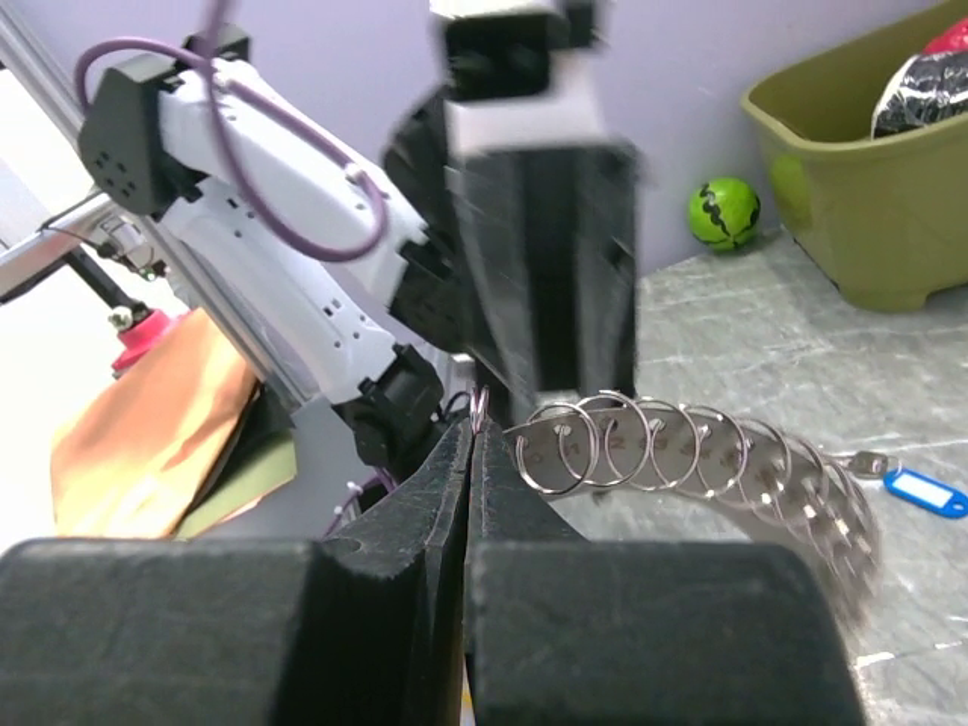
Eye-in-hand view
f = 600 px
Prompt: If I'm looking into the lens and want the blue tag @ column 909, row 484 moved next to the green ball, do I move it to my left or right?
A) left
B) right
Response: B) right

Prompt: With pixel x growing to the right, is the x of the blue tag @ column 909, row 484 minus the x of the green ball positive or negative?
A) positive
B) negative
Response: A) positive

Prompt: Which wording, closer to or farther from, turns 'the green ball is ___ the lens than the blue tag @ column 909, row 484' into an incorrect statement?
A) farther from
B) closer to
Response: B) closer to

Prompt: If you pan a magnifier upward starting at the photo's bottom edge, which of the green ball or the blue tag @ column 909, row 484 does it pass over first?
A) the blue tag
B) the green ball
Response: A) the blue tag

Prompt: If they were exactly equal in size, which would fill more of the frame: the green ball or the blue tag @ column 909, row 484?
A) the green ball
B) the blue tag
Response: B) the blue tag

Prompt: If you crop this photo from the bottom edge upward, is the blue tag @ column 909, row 484 the last of the two to be cut away, compared with the green ball?
A) yes
B) no
Response: B) no

